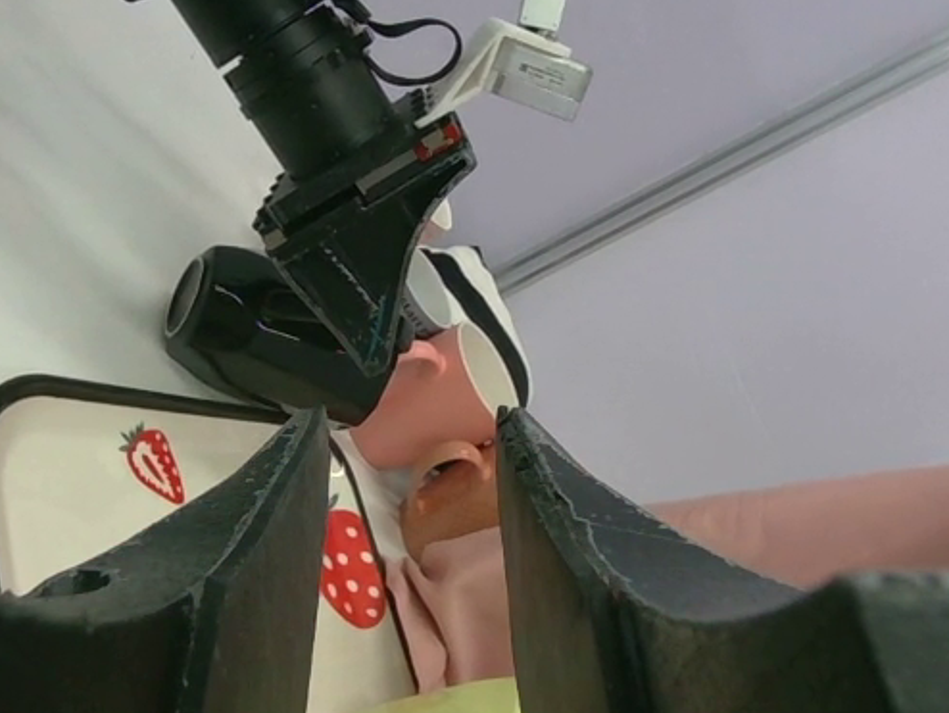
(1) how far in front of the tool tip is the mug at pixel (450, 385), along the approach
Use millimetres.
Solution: 230
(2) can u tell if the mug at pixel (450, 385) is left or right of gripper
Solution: right
